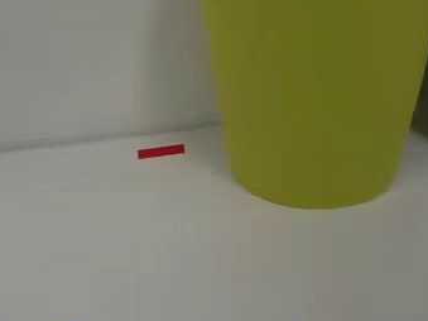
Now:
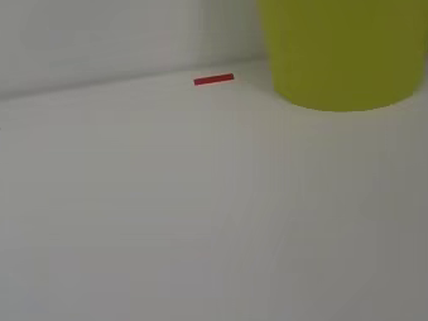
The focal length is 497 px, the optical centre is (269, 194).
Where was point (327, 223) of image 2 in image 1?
out of view
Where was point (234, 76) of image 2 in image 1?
[185, 149]
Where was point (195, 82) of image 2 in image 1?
[139, 154]
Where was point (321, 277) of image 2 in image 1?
out of view
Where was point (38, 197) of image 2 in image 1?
out of view
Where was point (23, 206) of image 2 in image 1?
out of view
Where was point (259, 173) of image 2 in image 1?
[208, 304]
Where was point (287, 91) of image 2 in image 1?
[247, 179]
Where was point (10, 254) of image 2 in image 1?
out of view
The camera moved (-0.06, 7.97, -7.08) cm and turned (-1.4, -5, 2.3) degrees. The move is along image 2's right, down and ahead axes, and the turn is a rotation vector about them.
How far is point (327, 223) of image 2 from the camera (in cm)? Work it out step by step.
Match in image 1: out of view, so can't triangulate
Depth by eye ≈ 33.1 cm
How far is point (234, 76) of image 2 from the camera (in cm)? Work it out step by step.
Match in image 1: (185, 149)
Lens distortion: small
Corrected for the turn = (185, 149) rotated by (1.4, 5, -2.3) degrees = (227, 140)
Parallax in y = 140 - 76 = 64 px
Pixels from centre = 140 - 194 = -54 px
Depth = (focal length * move down - pixels from centre * move ahead) / parallax = (497 * 7.97 - (-54) * (-7.08)) / 64 = (3961.09 - 382.32) / 64 = 3578.77 / 64 = 55.9 cm
